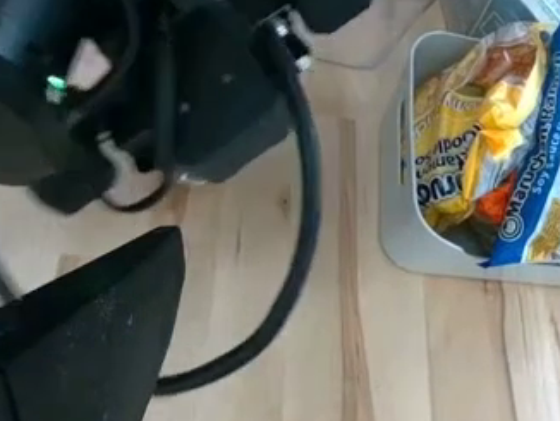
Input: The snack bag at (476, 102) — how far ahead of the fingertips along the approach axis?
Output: In the pointing direction, the distance still to close between the jaws and the snack bag at (476, 102) is 0.205 metres.
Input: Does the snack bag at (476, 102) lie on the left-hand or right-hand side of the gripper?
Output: Compared with the jaws, the snack bag at (476, 102) is off to the right.
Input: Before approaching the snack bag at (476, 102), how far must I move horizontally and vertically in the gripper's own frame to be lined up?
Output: To center the snack bag at (476, 102) on the tool axis, the gripper moves 0.065 metres to the right and 0.023 metres down.
